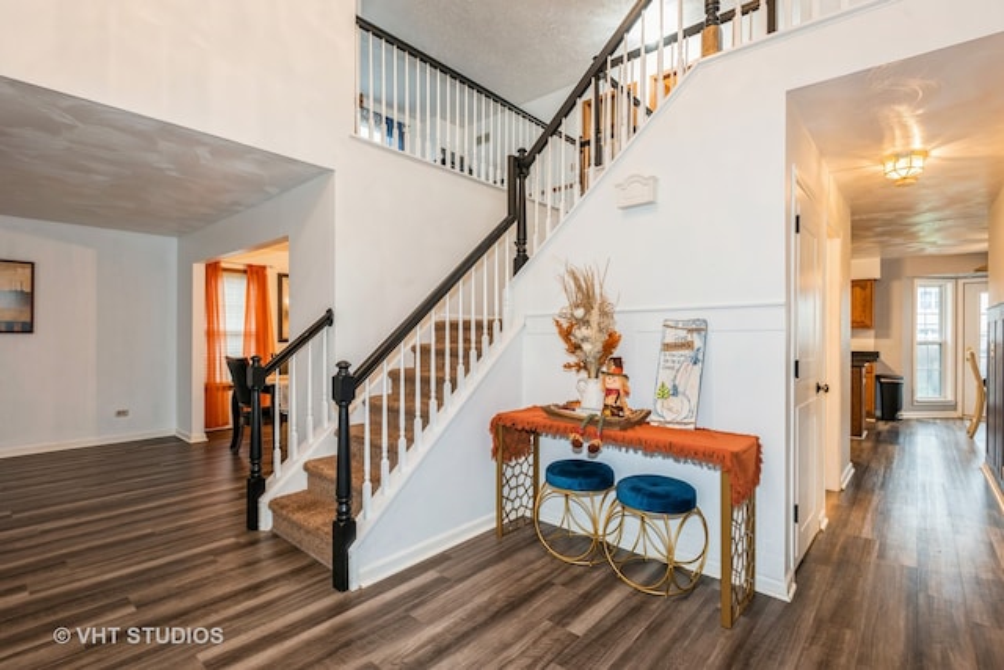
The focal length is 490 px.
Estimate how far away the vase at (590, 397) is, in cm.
286.5
